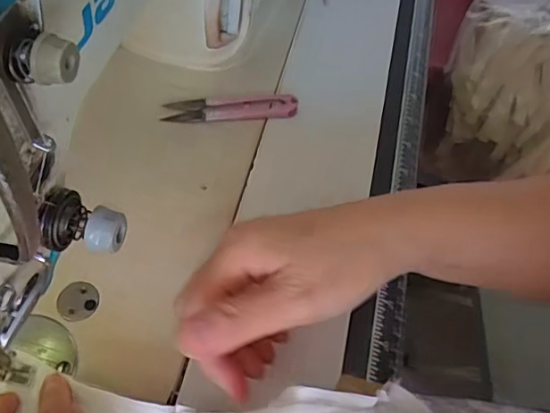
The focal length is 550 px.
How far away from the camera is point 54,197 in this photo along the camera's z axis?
205 millimetres

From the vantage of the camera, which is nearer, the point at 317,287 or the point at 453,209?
the point at 317,287

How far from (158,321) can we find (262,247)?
0.343ft

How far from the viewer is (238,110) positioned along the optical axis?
15.88 inches

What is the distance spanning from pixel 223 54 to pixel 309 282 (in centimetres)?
24.3

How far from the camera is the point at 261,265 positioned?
251 mm

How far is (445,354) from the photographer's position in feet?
1.938

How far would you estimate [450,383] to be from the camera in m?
0.591

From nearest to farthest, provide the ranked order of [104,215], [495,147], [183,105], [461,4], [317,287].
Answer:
[104,215]
[317,287]
[183,105]
[495,147]
[461,4]

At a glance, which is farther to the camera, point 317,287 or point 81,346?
point 81,346

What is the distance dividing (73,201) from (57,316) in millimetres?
130

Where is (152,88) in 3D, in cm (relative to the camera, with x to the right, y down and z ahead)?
(-9.7, -9.3, 42.1)

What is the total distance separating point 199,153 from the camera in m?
0.389

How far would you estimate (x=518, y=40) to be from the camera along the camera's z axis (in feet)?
2.337

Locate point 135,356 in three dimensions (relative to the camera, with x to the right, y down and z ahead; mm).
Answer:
(-79, 84, 308)

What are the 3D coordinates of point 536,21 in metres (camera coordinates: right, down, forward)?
(0.330, -0.237, 0.729)

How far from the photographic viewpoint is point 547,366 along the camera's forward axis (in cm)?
57.5

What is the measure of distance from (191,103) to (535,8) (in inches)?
21.95

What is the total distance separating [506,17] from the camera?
0.734 meters

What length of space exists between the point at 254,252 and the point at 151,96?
0.696 ft

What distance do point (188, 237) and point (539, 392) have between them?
1.362ft

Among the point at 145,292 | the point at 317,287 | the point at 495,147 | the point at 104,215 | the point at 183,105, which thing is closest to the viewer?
the point at 104,215

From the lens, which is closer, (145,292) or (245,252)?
(245,252)
